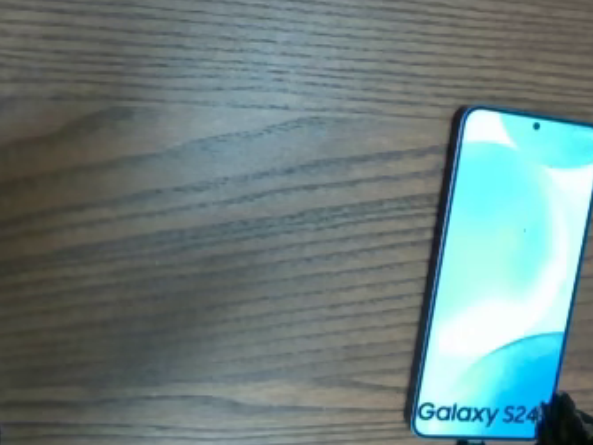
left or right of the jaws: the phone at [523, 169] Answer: right
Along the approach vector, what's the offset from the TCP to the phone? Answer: 180 mm
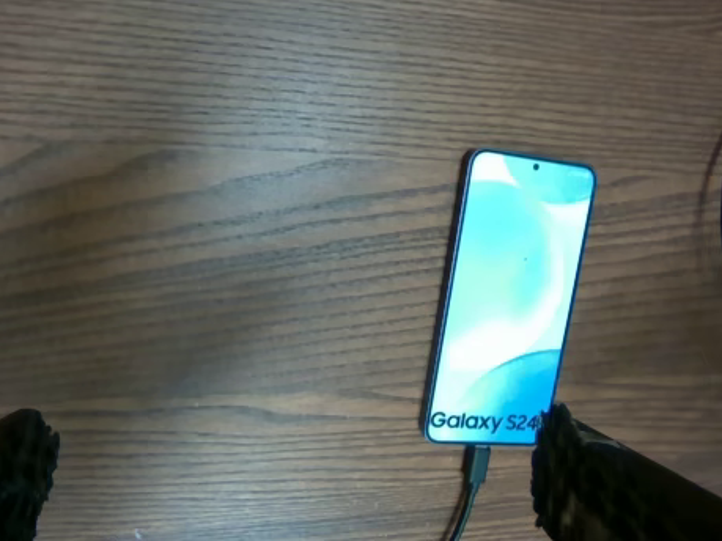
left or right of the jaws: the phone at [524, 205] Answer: right
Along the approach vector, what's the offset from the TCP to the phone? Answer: 180 mm
